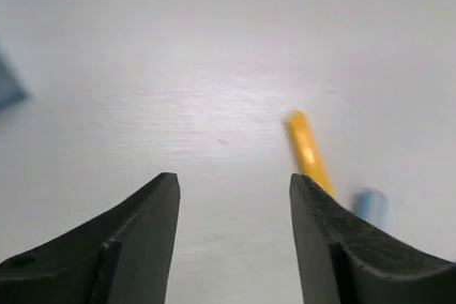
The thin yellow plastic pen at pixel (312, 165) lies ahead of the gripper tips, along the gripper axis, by 8.3 cm.
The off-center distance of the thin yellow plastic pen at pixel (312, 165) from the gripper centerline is 4.9 cm to the right.
